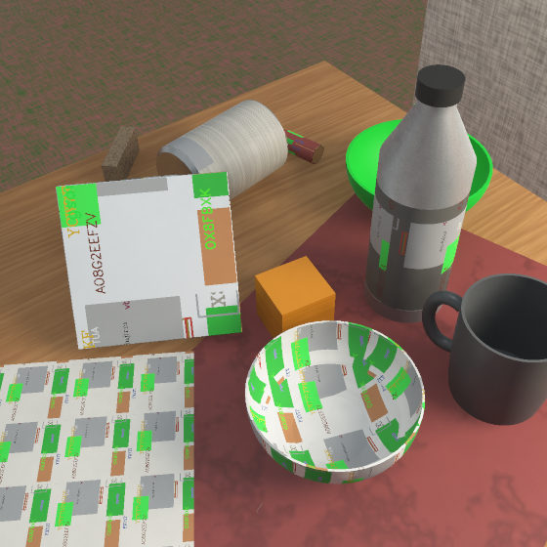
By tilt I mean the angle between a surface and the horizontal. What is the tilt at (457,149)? 63 deg
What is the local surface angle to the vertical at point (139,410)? 90 deg
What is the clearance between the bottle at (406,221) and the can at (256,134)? 14 cm
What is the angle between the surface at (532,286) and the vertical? 0 deg
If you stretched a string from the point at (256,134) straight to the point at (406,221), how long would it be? 21 cm
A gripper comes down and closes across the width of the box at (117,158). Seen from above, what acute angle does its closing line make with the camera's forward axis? 82 deg
